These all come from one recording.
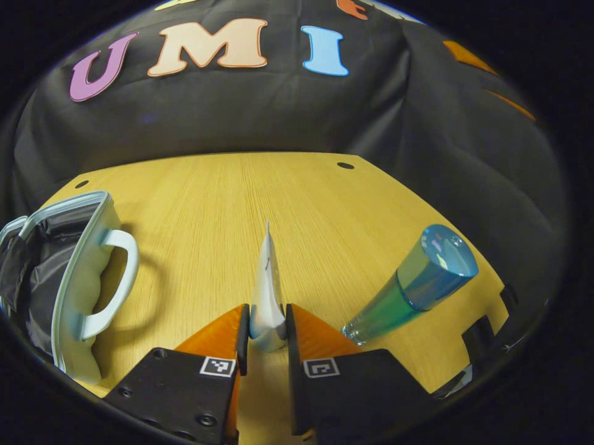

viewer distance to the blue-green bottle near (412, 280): 90 mm
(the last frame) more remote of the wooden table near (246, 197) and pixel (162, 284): the wooden table near (246, 197)
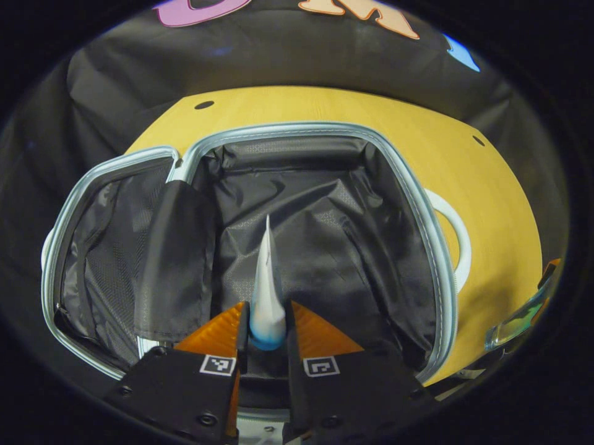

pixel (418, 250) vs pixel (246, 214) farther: pixel (246, 214)
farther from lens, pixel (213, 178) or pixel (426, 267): pixel (213, 178)
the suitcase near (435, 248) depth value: 135 mm
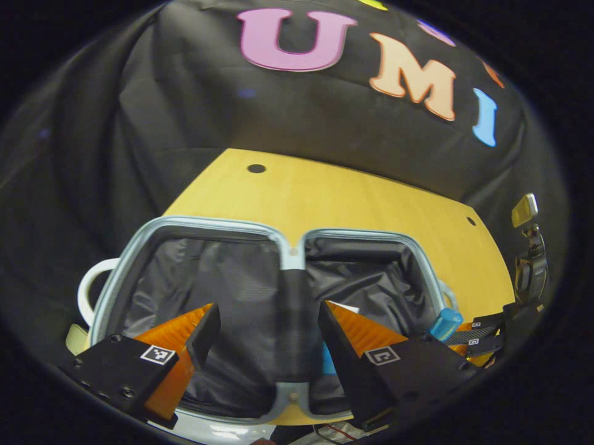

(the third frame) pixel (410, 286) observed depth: 286 mm
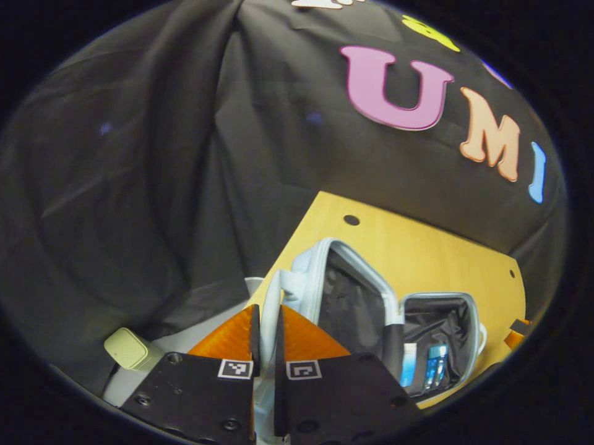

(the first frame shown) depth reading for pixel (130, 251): 144 mm
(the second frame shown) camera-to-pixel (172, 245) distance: 135 mm
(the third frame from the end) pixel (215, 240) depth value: 194 mm
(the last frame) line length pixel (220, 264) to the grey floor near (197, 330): 403 mm
